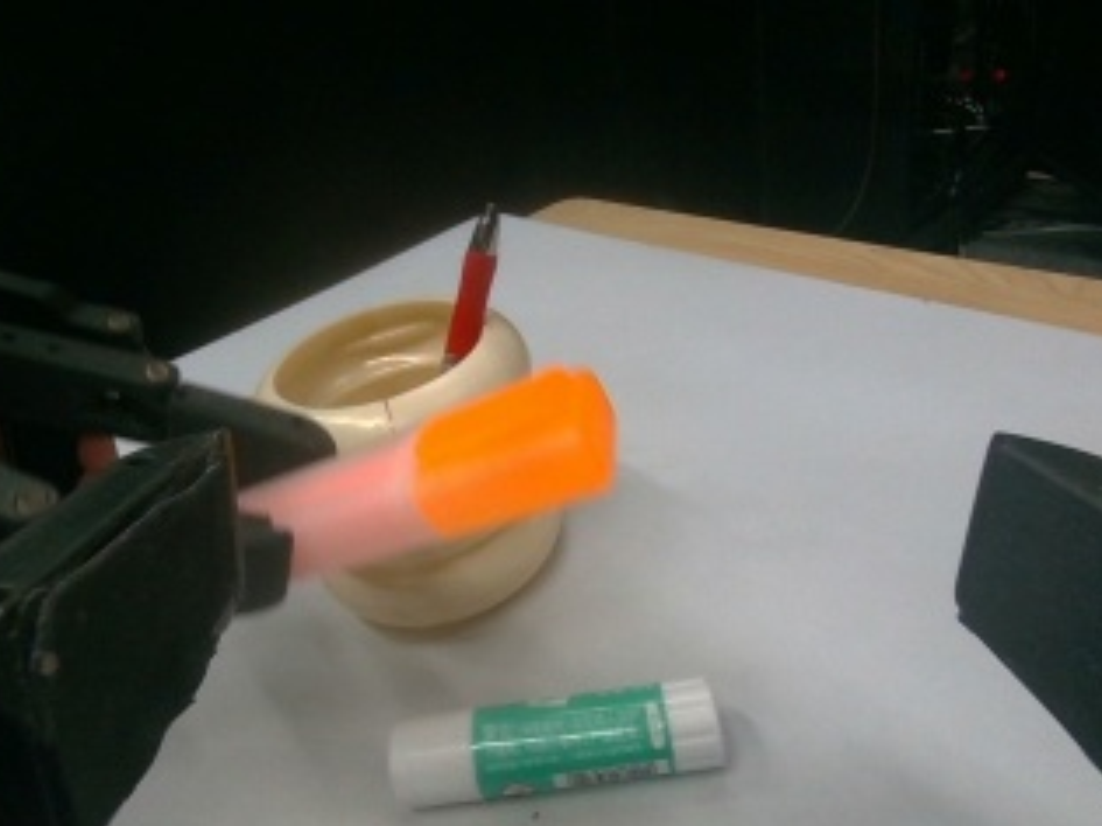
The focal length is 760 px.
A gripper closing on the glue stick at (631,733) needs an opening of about 24 mm.
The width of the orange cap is 24 mm.
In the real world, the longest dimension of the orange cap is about 40 mm.
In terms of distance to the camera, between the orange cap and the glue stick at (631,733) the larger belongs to the glue stick.
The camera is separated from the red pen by 275 mm.
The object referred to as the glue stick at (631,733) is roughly 95 mm long.
